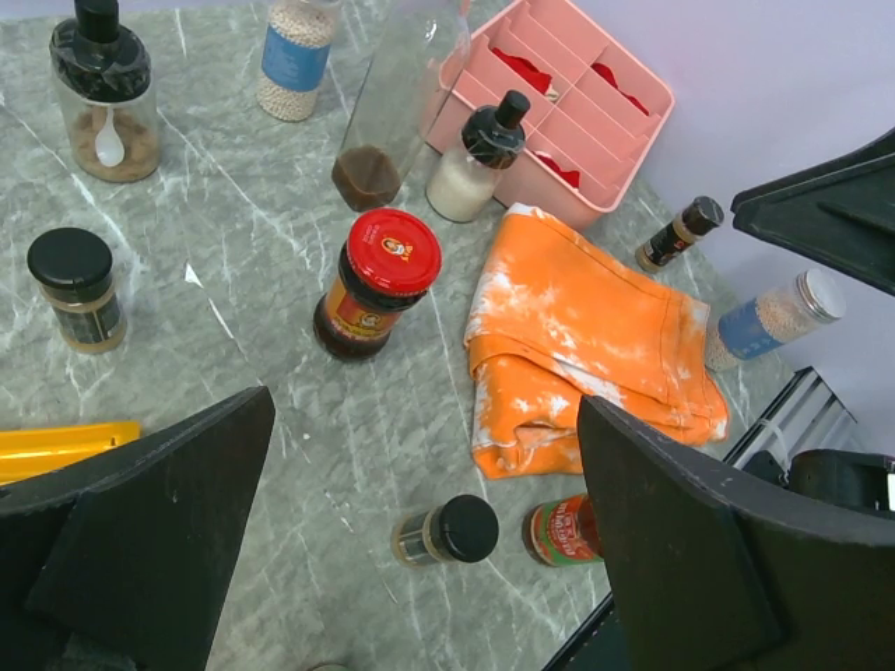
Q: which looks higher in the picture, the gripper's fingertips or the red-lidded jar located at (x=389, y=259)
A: The red-lidded jar located at (x=389, y=259) is higher in the picture.
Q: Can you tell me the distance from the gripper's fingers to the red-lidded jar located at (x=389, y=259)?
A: 22.7 centimetres from the fingertips.
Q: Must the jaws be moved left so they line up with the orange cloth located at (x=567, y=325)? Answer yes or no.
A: no
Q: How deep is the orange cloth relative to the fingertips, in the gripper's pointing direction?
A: Close to 27.5 centimetres.
